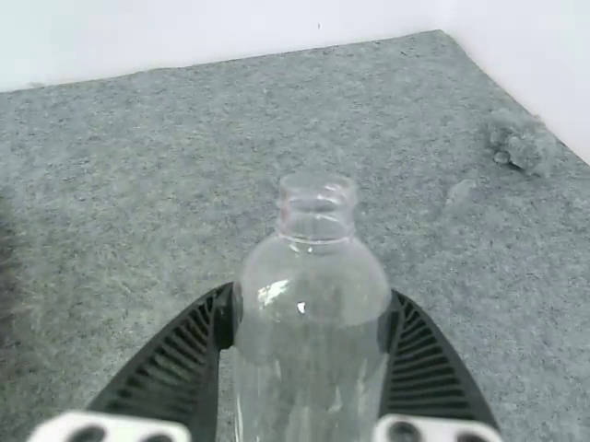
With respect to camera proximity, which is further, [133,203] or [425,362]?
[133,203]

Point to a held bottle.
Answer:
(313, 267)

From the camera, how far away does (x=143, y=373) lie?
8.8cm

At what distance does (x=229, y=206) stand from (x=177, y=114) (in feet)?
0.441

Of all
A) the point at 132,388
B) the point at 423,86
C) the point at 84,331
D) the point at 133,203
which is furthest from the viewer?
the point at 423,86

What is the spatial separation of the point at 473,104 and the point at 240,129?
267 mm

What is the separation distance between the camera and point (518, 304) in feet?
1.070

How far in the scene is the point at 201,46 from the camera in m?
0.489

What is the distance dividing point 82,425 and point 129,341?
0.773 feet

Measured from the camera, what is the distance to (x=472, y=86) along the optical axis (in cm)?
50.0

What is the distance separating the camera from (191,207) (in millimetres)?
358

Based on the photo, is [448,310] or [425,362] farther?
[448,310]

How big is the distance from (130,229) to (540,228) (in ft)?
1.162

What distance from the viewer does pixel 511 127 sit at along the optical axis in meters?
0.456

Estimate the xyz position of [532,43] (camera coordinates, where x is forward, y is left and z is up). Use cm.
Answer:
(54.3, -29.9, 23.2)

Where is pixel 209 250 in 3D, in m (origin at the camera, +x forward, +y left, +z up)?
(0.334, 0.075, -0.024)

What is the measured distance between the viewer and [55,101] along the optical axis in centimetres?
42.7

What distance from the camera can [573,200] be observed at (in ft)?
1.298
